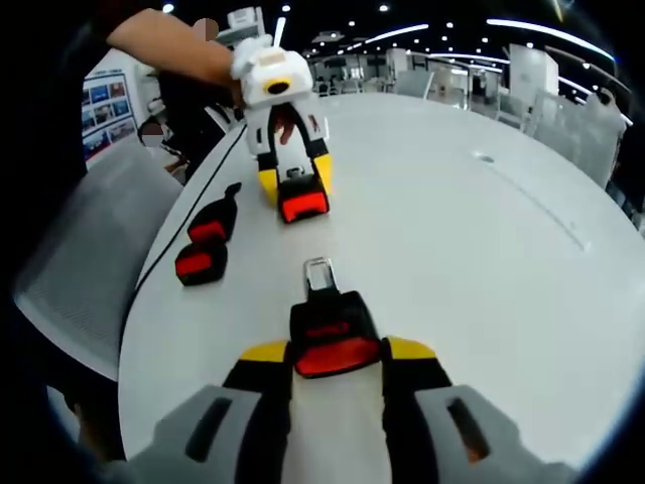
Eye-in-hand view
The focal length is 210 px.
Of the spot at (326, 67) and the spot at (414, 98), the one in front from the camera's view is the spot at (414, 98).
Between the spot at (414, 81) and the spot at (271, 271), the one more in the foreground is the spot at (271, 271).
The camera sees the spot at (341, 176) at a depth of 11 inches.
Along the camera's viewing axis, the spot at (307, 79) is 7 inches out.
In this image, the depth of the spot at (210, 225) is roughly 8 inches.
